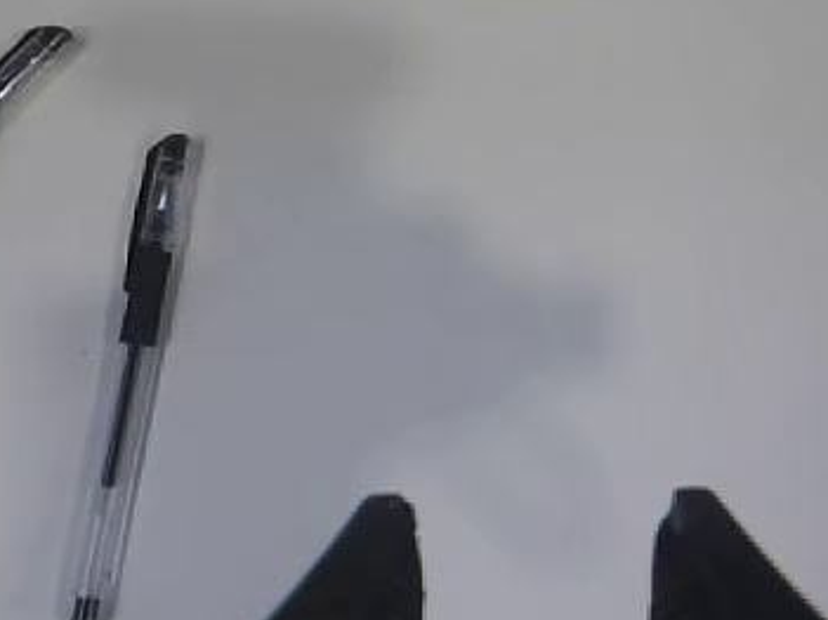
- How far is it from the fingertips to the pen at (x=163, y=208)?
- Roughly 10.6 inches
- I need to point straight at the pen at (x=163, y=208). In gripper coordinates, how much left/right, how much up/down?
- 4.3 inches left, 2.1 inches down
